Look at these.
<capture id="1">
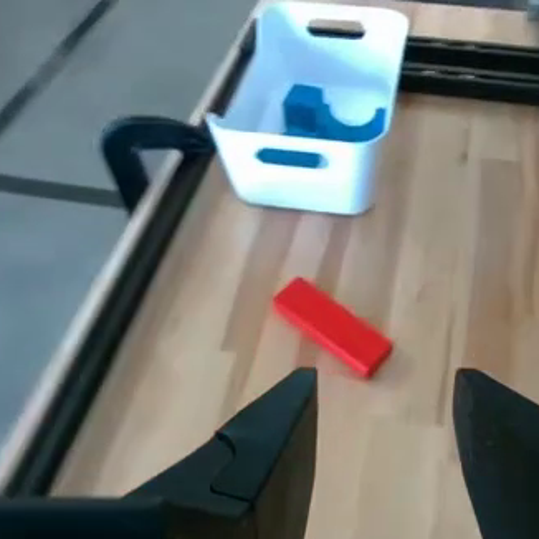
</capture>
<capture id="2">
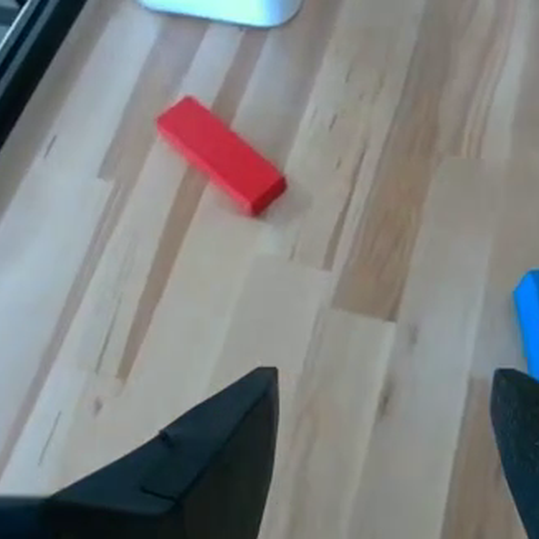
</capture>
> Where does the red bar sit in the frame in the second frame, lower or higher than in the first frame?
higher
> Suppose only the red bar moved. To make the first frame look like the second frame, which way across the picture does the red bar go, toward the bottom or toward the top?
toward the top
